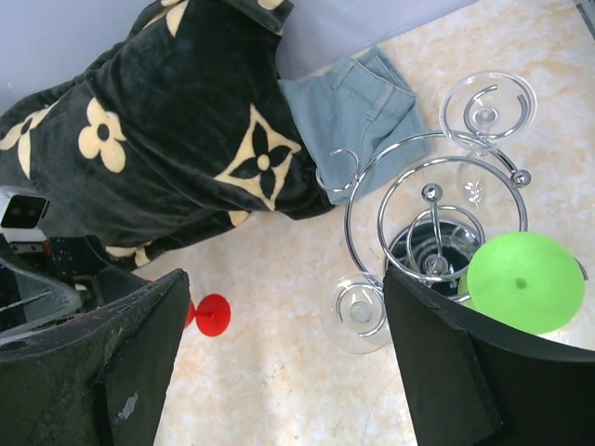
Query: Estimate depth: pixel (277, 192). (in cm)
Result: 57.2 cm.
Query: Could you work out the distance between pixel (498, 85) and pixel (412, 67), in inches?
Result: 14.3 in.
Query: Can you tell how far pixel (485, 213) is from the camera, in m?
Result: 0.512 m.
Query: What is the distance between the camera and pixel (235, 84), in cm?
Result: 50.9 cm.
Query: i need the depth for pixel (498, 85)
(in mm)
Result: 289 mm.
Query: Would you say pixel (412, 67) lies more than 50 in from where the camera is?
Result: No.
